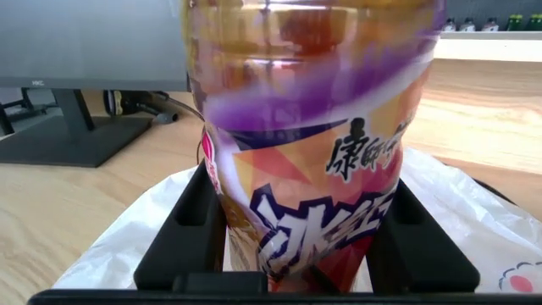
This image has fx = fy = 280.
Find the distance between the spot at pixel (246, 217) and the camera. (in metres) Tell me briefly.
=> Relative to the camera, the spot at pixel (246, 217) sits at a depth of 0.077 metres.
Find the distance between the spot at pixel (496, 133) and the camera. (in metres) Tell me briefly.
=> Relative to the camera, the spot at pixel (496, 133) sits at a depth of 0.367 metres.
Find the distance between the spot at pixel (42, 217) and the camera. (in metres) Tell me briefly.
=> Relative to the camera, the spot at pixel (42, 217) sits at a depth of 0.314 metres.
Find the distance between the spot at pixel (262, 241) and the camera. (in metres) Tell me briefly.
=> Relative to the camera, the spot at pixel (262, 241) sits at a depth of 0.078 metres.
